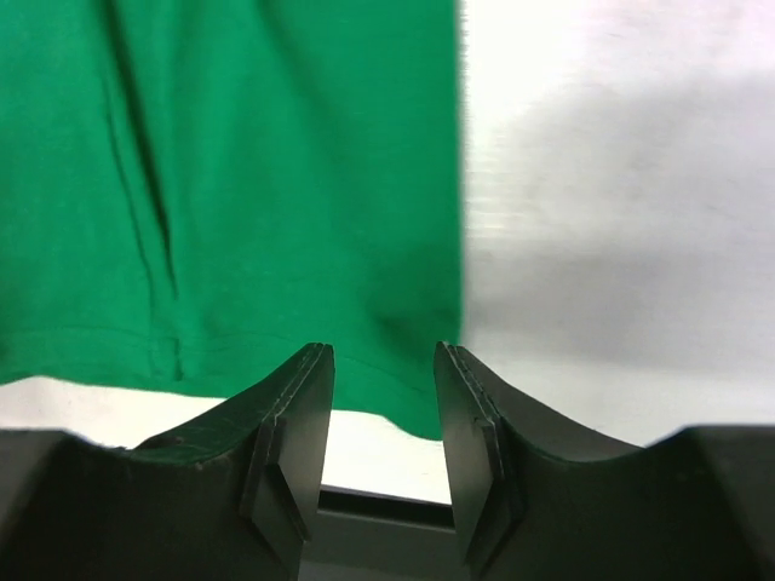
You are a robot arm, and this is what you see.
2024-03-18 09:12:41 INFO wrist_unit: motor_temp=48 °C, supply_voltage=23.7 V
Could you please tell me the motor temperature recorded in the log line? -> 48 °C
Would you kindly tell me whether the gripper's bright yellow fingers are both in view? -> Both are in view, but they're black.
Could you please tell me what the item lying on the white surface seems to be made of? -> It seems to be made of soft fabric.
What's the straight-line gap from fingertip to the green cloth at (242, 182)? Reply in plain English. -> My estimate: 81 mm.
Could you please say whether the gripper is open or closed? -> It is open.
